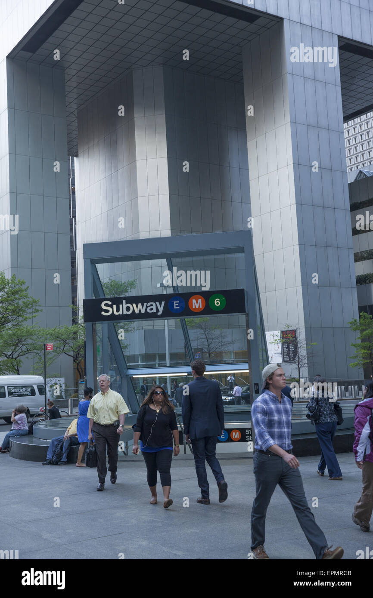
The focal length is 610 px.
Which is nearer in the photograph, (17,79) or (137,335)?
(137,335)

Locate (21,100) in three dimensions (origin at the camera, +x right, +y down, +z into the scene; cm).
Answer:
(-1117, -1345, 4131)

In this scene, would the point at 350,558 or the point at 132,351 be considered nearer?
the point at 350,558

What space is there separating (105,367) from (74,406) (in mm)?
23267

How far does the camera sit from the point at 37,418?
29.5 meters

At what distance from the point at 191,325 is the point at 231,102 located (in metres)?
37.4

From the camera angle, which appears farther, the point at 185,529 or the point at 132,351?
the point at 132,351

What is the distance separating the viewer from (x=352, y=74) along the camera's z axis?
46.1 m

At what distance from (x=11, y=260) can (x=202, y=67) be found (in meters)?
19.5

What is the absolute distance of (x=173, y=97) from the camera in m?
43.5

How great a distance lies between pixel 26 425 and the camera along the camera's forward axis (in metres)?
16.5

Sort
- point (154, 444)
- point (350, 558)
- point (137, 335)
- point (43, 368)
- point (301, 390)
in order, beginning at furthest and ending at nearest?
point (43, 368), point (301, 390), point (137, 335), point (154, 444), point (350, 558)

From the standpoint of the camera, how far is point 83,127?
164ft

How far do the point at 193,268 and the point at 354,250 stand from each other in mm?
42453

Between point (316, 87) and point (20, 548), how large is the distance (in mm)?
37467

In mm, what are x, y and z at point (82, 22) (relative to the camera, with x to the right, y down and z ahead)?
(-6360, -16851, 37094)

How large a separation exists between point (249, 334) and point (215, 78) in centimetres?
3799

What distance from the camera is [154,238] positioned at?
42.0 feet

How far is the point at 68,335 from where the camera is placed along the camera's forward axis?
40.5 meters

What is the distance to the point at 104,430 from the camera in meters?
9.67

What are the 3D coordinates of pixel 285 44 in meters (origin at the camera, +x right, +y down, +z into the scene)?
(6.03, -15.57, 37.16)

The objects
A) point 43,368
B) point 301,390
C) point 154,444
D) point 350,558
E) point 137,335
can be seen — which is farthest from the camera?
point 43,368

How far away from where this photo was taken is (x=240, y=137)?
47.9m
